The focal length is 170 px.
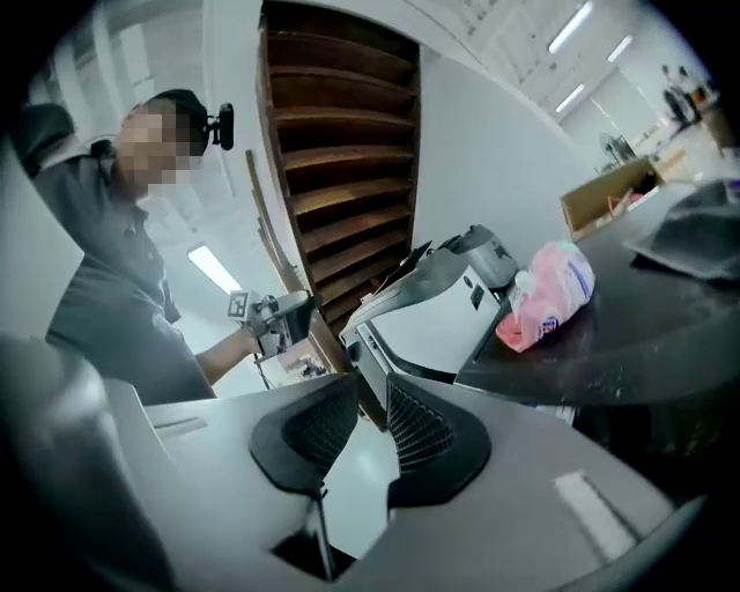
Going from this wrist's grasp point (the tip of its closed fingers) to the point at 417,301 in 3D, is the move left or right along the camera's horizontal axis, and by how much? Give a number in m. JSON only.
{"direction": "right", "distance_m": 0.147}

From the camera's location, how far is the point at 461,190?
1252 millimetres

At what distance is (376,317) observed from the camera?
2.041 feet

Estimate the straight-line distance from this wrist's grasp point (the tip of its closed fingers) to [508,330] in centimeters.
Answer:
30.6

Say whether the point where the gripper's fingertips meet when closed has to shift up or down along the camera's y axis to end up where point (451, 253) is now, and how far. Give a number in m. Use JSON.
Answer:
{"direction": "up", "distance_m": 0.200}

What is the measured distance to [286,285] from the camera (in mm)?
1513

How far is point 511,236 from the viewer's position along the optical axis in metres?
1.138

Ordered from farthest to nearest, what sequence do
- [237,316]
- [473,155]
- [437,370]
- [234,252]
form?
[234,252] → [473,155] → [437,370] → [237,316]

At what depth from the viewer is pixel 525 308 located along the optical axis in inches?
7.72

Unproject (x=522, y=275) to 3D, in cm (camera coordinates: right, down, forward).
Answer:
(19.0, -1.8, 18.1)

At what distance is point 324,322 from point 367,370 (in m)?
0.828

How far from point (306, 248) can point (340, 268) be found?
0.371 metres

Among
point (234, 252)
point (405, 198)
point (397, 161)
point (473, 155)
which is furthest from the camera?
point (234, 252)

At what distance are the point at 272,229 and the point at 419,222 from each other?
140.5 cm

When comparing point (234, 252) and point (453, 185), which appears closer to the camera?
point (453, 185)

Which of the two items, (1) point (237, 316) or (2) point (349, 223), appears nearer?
(1) point (237, 316)

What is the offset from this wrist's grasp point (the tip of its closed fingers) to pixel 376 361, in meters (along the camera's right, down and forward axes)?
(0.025, 0.250, 0.602)

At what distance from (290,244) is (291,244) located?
0.093 ft

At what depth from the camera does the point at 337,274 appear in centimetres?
166.0

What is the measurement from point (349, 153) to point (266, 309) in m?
1.198

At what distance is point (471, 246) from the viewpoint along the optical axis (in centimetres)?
98.2

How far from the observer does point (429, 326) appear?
515 mm

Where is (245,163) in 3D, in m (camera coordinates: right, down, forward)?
(-0.894, -0.894, 0.913)

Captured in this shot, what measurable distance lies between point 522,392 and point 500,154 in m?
1.531

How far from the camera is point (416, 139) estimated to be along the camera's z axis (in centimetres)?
123.4

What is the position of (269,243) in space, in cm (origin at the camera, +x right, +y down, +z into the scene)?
(-100.3, -45.7, 154.7)
